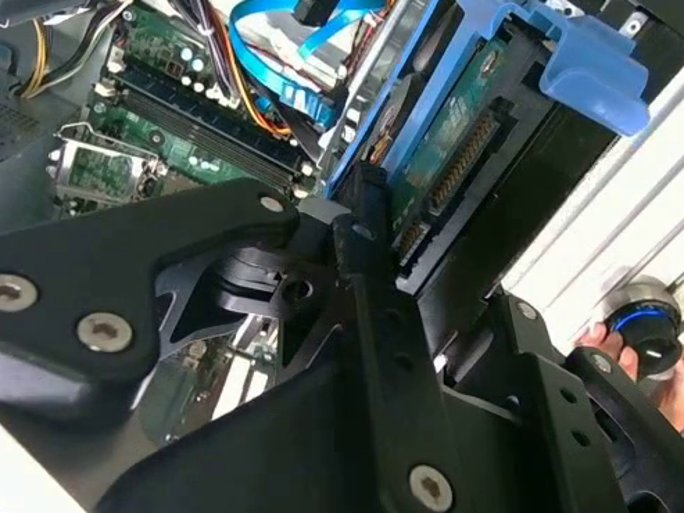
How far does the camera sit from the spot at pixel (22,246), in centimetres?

About 7.5 centimetres from the camera.

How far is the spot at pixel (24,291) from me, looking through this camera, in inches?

Roughly 2.7 inches.

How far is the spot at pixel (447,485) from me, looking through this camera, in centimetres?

6.5 centimetres.

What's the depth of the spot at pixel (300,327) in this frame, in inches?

Looks like 4.3 inches.

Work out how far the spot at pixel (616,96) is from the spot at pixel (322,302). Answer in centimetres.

Best guess: 6.7 centimetres.

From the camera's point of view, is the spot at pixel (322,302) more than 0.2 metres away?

Nope

